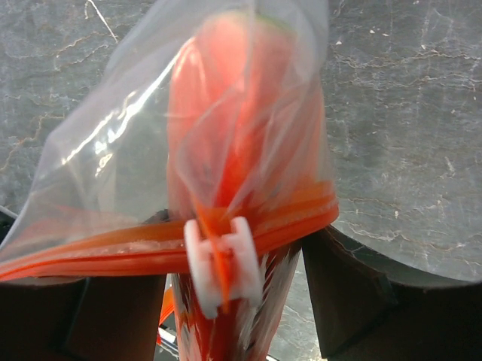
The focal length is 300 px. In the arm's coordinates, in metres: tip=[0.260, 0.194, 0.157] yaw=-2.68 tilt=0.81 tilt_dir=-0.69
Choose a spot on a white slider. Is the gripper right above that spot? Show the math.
White slider: pixel (242, 241)
Spot straight below the gripper: (298, 175)
Offset right in the picture ~ 0.026 m, after correcting for the viewing angle (in raw pixels, the point is left of the landing spot)
Offset up in the picture ~ 0.009 m, after correcting for the viewing angle (in raw pixels, the point is below the landing spot)
Picture right, in the arm's axes = (cos(yaw), sin(yaw)) = (cos(-2.68), sin(-2.68)) = (-0.895, -0.445)
Picture up, in the arm's axes = (-sin(yaw), cos(yaw)) = (0.445, -0.895)
Move = offset right * picture right + offset up * picture up = 0.026 * (-0.895, -0.445) + 0.009 * (0.445, -0.895) = (-0.019, -0.020) m
New position = tip + move = (0.260, 0.194) + (-0.019, -0.020) = (0.241, 0.174) m
Distance to move = sqrt((-0.019)**2 + (-0.020)**2) = 0.028 m
Lined up (within 0.02 m)? 0.028 >= 0.02, so no
